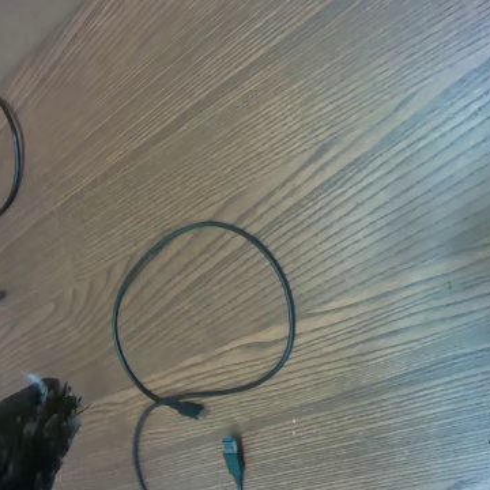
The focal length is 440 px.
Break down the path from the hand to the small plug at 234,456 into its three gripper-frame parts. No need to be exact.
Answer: Left 60 millimetres, down 279 millimetres and forward 217 millimetres
